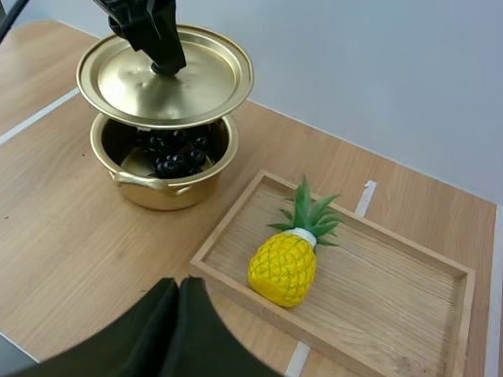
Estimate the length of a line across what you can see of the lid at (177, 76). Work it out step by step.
Actual span ≈ 16.7 cm
Endpoints: (82, 92), (250, 65)
Span in pixels = sqrt((250 - 82)^2 + (92 - 65)^2) = 170 px
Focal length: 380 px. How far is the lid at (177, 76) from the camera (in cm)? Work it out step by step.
Distance from the camera = focal length * actual span / span in pixels = 380 * 16.7 / 170 = 37.3 cm
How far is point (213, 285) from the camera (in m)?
0.38
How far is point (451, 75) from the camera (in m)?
0.43
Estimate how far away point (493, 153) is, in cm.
46.2
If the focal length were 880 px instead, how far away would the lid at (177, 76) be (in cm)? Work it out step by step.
Distance from the camera = focal length * actual span / span in pixels = 880 * 16.7 / 170 = 86.4 cm
